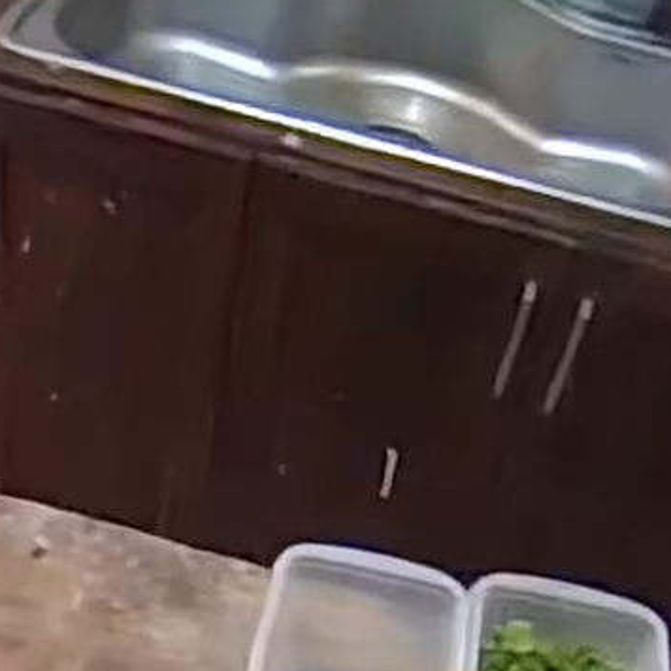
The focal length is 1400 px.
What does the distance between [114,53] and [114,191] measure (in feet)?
1.140

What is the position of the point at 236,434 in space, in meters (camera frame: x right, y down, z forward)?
(-0.116, 0.116, 1.624)

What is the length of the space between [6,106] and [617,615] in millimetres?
974

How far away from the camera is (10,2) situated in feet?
5.125

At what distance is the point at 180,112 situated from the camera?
5.027 ft

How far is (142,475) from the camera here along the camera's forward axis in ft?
5.437

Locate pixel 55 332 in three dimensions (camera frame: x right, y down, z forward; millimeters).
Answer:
(-325, -3, 1605)

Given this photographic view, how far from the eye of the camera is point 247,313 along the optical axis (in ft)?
5.088

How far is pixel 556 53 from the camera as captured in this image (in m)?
1.763

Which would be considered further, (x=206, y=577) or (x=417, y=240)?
(x=417, y=240)

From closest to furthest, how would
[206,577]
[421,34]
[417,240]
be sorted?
1. [206,577]
2. [417,240]
3. [421,34]

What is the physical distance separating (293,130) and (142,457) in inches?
17.29

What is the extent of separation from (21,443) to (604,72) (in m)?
0.839

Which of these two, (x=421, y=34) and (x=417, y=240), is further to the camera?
(x=421, y=34)

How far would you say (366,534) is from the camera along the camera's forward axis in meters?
1.652

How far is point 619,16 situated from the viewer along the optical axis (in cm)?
172.0

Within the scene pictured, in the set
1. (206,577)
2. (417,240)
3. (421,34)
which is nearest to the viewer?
(206,577)

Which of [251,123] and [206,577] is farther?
[251,123]

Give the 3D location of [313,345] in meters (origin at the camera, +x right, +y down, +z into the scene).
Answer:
(-0.025, 0.012, 1.555)

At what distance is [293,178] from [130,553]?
657mm

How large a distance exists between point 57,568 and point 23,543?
0.093 ft

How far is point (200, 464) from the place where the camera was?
1641 mm

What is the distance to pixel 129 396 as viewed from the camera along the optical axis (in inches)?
63.86
